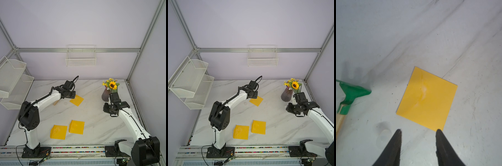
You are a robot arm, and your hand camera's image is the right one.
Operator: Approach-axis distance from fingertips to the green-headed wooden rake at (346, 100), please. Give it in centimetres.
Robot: 10.0
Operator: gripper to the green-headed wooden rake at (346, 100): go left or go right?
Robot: left
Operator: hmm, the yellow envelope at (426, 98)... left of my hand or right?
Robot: right
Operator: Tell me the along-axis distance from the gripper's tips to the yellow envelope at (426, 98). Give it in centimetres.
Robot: 11.4
